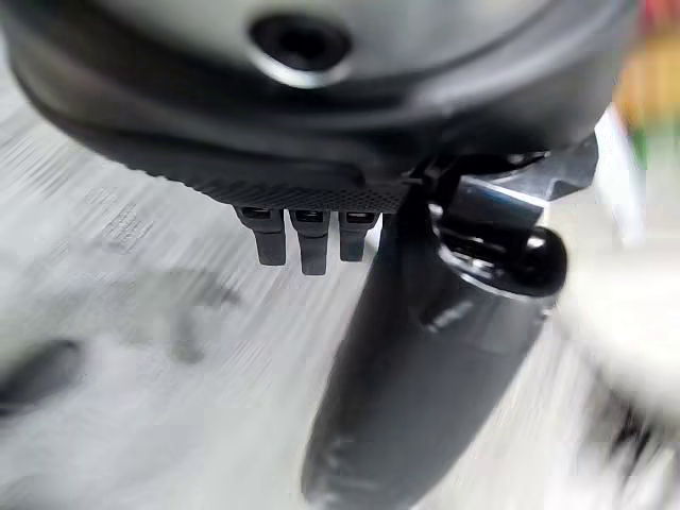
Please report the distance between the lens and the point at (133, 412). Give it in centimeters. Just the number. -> 51.9
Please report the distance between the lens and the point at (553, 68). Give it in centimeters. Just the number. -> 4.4
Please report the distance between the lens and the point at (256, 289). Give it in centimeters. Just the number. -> 62.9
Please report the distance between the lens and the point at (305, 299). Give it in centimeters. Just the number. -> 68.4
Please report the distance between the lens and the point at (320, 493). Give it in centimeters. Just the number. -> 9.7
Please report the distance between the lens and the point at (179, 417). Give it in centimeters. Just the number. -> 55.2
